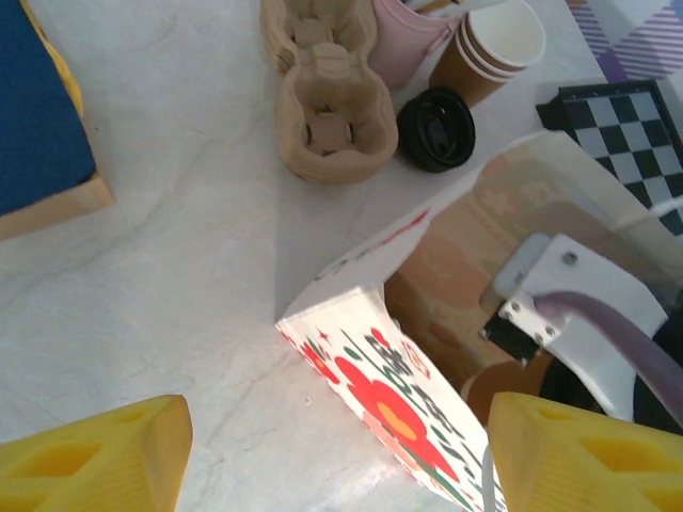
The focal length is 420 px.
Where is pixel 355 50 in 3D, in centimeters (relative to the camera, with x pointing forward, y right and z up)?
(40.5, 2.0, 20.1)

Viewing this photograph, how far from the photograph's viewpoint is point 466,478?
22.2 cm

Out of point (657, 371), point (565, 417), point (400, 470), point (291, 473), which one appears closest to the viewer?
point (565, 417)

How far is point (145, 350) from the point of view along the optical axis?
0.361 m

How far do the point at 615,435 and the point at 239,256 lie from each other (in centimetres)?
36.3

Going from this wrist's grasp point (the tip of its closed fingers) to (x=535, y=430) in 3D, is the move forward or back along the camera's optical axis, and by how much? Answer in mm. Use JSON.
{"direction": "back", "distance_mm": 19}

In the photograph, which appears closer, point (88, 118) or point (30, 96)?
point (30, 96)

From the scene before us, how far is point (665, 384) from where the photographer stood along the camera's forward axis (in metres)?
0.099

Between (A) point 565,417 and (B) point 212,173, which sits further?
(B) point 212,173

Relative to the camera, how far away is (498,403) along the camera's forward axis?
3.48 inches

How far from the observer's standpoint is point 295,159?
36.8 cm

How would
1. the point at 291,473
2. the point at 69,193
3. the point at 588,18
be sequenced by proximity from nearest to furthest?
the point at 69,193 → the point at 291,473 → the point at 588,18

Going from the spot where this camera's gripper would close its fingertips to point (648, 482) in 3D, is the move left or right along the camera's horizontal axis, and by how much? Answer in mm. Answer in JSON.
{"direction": "right", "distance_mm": 42}

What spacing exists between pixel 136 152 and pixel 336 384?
0.941 ft

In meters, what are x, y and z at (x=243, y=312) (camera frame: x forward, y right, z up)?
(0.393, -0.086, -0.051)

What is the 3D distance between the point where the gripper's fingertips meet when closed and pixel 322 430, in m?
0.321

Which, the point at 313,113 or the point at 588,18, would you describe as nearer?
the point at 313,113

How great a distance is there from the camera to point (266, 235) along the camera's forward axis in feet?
1.365

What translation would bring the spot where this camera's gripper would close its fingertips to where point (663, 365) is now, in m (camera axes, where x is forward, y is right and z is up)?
(0.009, 0.079, 0.009)

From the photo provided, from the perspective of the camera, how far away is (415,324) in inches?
16.39

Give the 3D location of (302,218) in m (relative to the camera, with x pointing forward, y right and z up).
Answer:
(0.431, -0.034, 0.040)

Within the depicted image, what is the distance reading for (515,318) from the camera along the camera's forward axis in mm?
171

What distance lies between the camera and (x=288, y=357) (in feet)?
1.294

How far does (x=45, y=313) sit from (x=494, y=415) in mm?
377

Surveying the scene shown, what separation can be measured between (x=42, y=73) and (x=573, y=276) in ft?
1.397

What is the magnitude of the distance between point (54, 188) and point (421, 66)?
42.2 cm

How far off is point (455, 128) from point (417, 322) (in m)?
0.230
